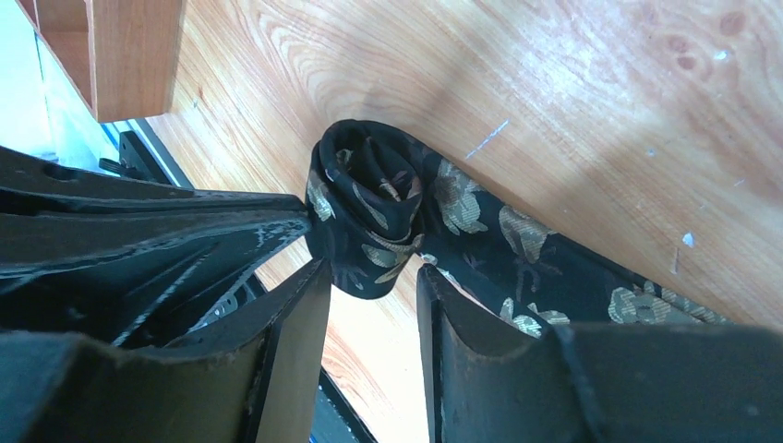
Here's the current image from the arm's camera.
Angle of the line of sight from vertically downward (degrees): 45
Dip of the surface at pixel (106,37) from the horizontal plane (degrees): 89
